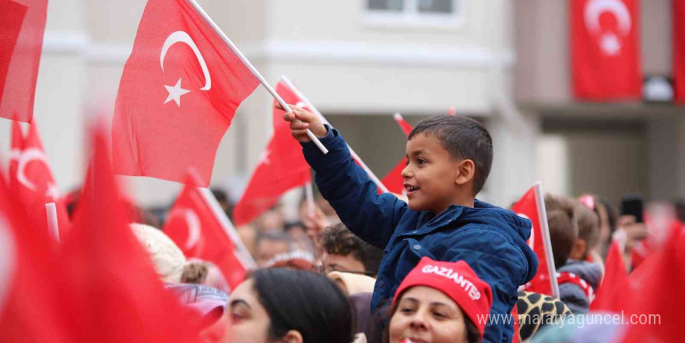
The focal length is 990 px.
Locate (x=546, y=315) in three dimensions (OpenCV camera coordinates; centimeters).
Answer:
(77, 55, 375)

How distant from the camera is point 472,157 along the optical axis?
3.30 metres

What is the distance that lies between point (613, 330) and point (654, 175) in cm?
2084

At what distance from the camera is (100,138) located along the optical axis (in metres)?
1.90

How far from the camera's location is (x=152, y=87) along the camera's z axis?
3930mm

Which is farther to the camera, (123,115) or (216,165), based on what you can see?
(216,165)

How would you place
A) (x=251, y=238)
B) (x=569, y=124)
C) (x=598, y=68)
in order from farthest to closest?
(x=569, y=124) → (x=598, y=68) → (x=251, y=238)

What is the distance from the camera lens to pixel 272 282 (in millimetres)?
2736

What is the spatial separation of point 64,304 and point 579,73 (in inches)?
678

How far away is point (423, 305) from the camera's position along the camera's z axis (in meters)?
2.83

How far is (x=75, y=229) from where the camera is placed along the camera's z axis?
196cm

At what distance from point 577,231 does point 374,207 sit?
2.20 m

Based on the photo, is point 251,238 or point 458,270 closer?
point 458,270

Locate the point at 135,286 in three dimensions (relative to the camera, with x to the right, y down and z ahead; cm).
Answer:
(-41, 23, 198)

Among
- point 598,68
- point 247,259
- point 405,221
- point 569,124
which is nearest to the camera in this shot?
point 405,221

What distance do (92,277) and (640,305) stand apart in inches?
46.8

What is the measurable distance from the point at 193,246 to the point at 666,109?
1602cm

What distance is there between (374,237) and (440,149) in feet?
1.53

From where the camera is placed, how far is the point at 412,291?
2863 mm

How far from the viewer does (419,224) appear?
337cm

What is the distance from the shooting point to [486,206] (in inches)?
130

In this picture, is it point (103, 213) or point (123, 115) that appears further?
point (123, 115)

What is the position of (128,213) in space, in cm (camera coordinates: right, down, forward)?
(-45, 9, 208)
